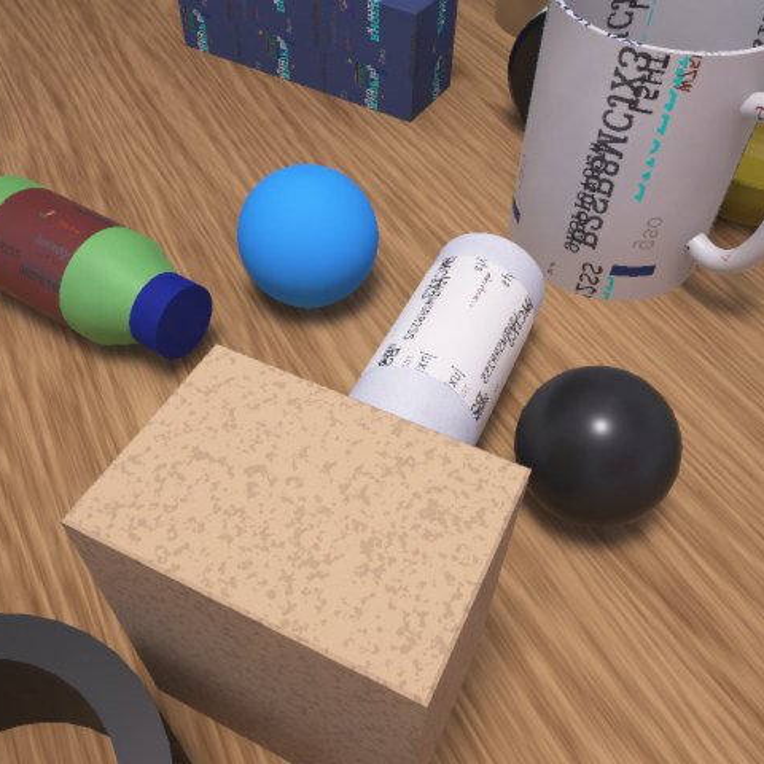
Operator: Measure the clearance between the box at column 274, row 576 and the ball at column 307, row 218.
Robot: 0.09 m
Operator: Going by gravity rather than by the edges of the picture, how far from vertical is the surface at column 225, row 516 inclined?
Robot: 90°
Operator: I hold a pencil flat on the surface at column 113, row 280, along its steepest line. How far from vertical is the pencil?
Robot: 52°
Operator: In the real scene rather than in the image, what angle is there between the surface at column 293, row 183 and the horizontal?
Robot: 10°
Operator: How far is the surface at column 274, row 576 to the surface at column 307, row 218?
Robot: 0.17 m
